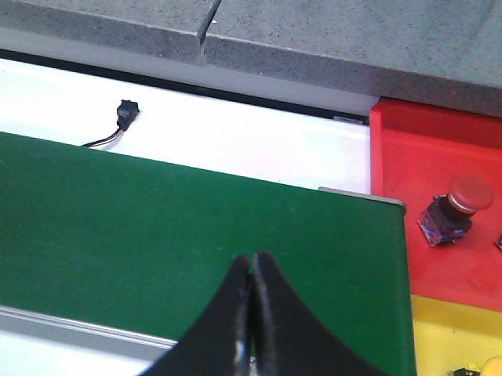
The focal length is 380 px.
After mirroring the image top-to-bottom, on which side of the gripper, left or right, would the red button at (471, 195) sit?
right
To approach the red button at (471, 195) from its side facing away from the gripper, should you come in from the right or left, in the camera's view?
right
